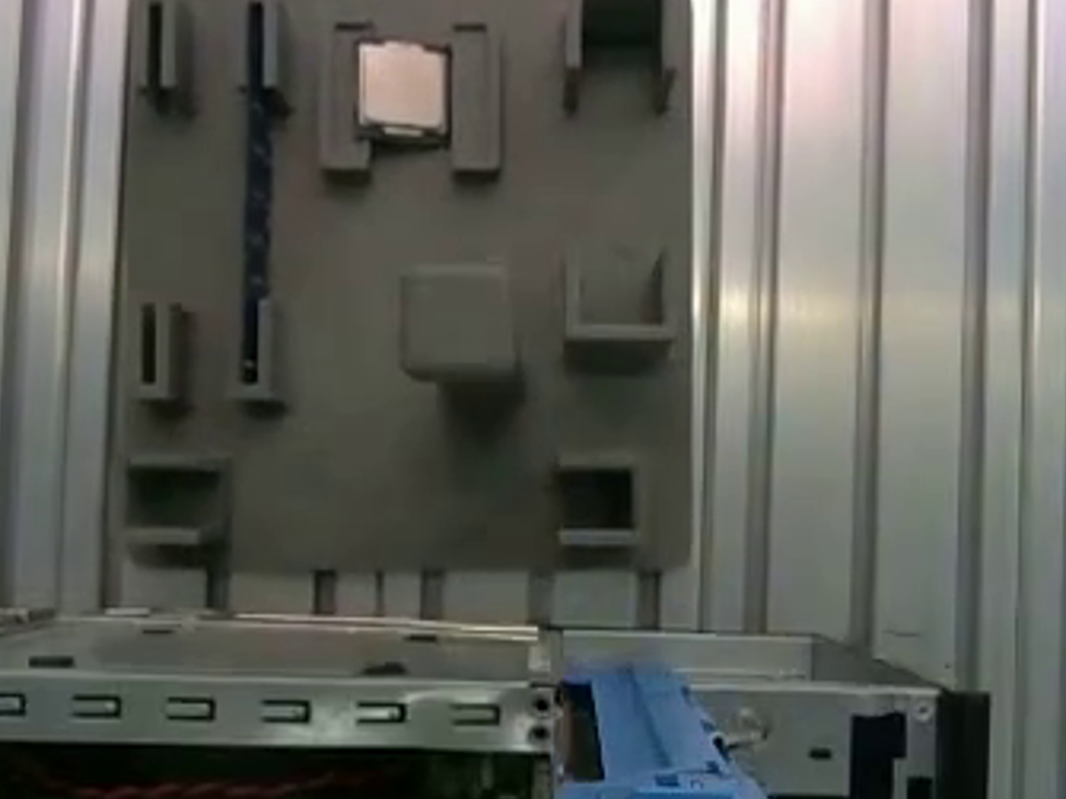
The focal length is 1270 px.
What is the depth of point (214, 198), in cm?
46.2
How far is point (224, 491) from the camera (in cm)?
44.6
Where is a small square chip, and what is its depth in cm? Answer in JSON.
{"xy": [408, 87], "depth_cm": 45.7}
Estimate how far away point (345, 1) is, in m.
0.466
